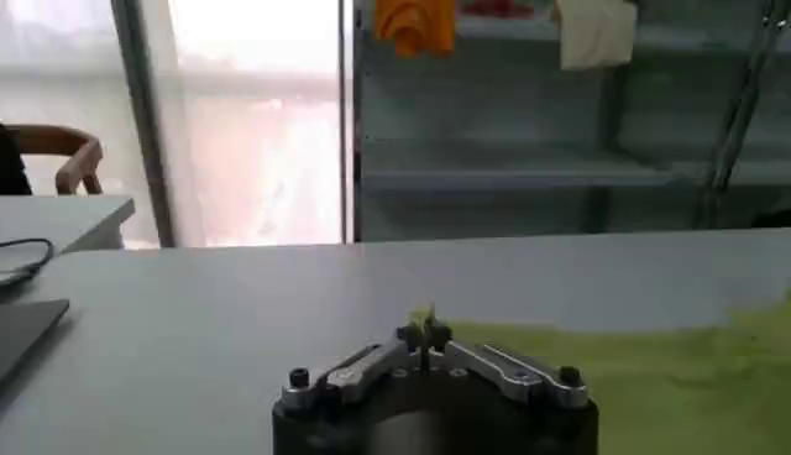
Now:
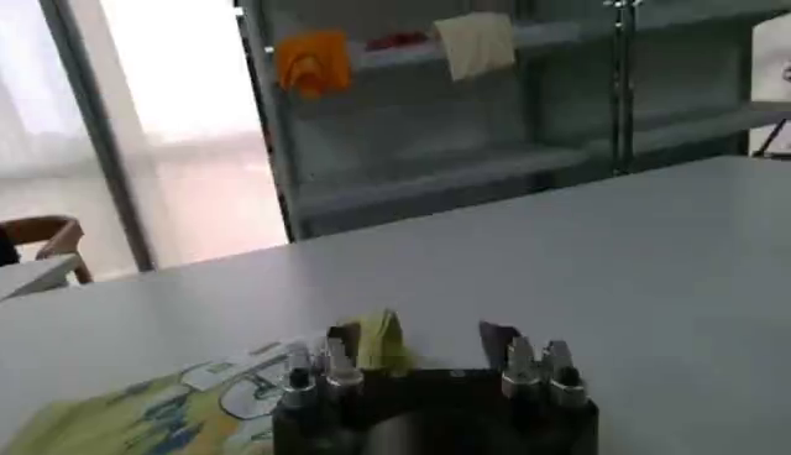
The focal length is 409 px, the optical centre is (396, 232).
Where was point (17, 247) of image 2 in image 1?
[24, 157]
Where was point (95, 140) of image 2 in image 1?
[125, 49]
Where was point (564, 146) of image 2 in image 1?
[643, 162]
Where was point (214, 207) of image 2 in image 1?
[245, 150]
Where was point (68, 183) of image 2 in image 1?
[87, 93]
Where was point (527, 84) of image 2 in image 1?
[611, 85]
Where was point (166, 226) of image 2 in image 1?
[188, 162]
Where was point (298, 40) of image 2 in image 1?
out of view
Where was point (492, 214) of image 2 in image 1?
[664, 254]
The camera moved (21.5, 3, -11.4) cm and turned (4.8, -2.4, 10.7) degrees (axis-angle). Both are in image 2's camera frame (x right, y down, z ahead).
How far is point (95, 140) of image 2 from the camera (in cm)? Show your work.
Same point in image 1: (125, 49)
Lens distortion: small
Without the rotation = (125, 49) rotated by (-4.8, 2.4, -10.7) degrees = (132, 141)
Disparity in x = 132 - 95 = 37 px
Pixels from centre = 132 - 396 = -264 px
Depth = (focal length * move right - pixels from centre * move ahead) / disparity = (409 * 21.5 - (-264) * (-11.4)) / 37 = (8793.5 - 3009.6) / 37 = 5783.9 / 37 = 156.3 cm
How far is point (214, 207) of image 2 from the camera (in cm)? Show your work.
Same point in image 1: (245, 150)
Lens distortion: small
Without the rotation = (245, 150) rotated by (-4.8, 2.4, -10.7) degrees = (256, 213)
Disparity in x = 256 - 214 = 42 px
Pixels from centre = 256 - 396 = -140 px
Depth = (focal length * move right - pixels from centre * move ahead) / disparity = (409 * 21.5 - (-140) * (-11.4)) / 42 = (8793.5 - 1596) / 42 = 7197.5 / 42 = 171.4 cm
